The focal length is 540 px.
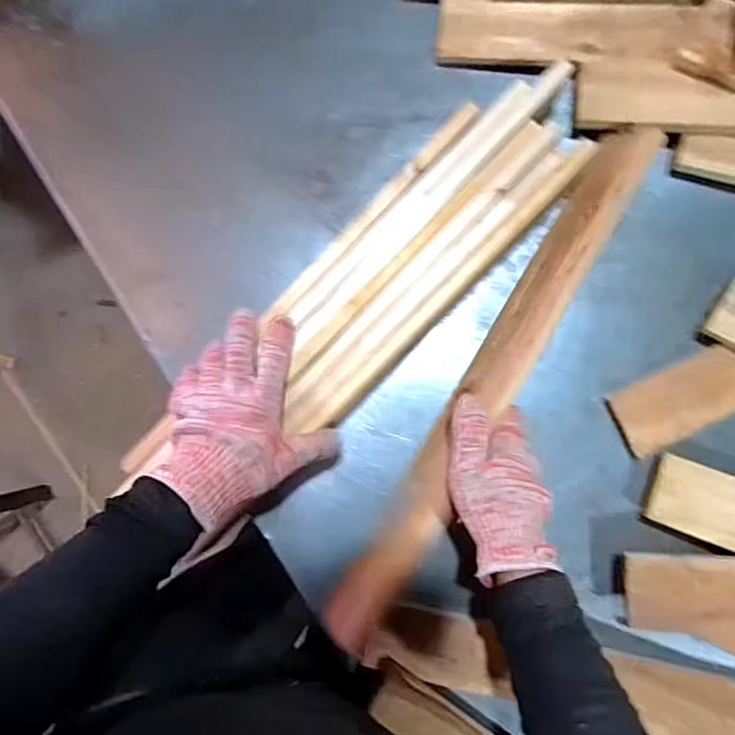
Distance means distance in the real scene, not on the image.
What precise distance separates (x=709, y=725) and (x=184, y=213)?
64.3 centimetres

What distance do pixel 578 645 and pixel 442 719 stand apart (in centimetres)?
16.4

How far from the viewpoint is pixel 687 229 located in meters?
0.504

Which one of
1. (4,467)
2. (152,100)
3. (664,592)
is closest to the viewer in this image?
(664,592)

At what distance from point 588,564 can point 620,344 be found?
0.203m

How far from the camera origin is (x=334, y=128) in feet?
1.740

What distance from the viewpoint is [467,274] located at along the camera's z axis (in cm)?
46.3

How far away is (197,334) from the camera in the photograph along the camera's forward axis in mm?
536

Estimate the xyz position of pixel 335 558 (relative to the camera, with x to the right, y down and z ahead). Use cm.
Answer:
(-2.9, 17.2, 48.7)

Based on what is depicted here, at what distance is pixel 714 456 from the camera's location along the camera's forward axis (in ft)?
1.580

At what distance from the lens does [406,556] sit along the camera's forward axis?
1.475 ft

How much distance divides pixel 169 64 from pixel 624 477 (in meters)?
0.585

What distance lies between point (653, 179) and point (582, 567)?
0.366 meters

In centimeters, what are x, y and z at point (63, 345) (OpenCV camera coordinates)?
(-74.1, -5.3, 131.1)

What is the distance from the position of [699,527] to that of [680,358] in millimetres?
149

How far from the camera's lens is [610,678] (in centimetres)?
36.2

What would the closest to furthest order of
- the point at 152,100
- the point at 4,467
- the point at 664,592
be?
1. the point at 664,592
2. the point at 152,100
3. the point at 4,467

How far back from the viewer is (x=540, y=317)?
0.454m

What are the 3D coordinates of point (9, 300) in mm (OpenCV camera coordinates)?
(-895, -168, 1347)

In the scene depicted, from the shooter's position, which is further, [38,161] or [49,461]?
[49,461]

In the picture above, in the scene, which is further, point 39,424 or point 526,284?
point 39,424

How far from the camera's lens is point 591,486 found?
49.7cm

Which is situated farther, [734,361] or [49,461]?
[49,461]
